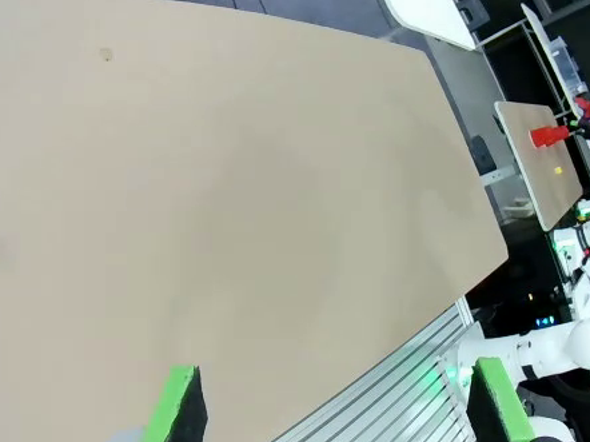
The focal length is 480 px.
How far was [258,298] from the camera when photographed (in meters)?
0.578

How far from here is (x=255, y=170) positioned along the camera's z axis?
2.125 feet

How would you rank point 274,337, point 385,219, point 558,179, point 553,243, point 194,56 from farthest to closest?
point 558,179 > point 553,243 > point 385,219 > point 194,56 > point 274,337

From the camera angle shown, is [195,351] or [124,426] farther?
[195,351]

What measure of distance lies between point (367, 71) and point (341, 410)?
2.178 ft

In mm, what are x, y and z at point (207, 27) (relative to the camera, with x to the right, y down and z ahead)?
(-133, -287, 674)

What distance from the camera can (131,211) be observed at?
1.644ft

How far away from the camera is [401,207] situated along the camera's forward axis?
868 millimetres

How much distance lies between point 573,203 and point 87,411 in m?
2.631

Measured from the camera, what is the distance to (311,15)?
100.67 inches

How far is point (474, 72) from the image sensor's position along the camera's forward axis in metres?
3.788

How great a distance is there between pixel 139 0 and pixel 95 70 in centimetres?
14.7

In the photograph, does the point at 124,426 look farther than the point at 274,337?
No

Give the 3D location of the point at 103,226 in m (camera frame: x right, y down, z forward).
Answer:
(-0.197, 0.004, 0.472)

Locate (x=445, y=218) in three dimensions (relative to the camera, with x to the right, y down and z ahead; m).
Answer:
(0.313, -0.007, 0.978)

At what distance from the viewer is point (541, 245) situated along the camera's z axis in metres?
1.952

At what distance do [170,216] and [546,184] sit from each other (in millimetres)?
2018

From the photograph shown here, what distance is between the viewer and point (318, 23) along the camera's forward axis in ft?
8.436

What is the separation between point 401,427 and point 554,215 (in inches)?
62.56

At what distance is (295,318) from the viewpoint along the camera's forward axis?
0.609 meters

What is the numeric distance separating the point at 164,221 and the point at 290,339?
0.212 meters

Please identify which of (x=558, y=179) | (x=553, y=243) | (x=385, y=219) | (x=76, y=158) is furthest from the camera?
(x=558, y=179)

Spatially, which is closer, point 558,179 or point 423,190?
point 423,190
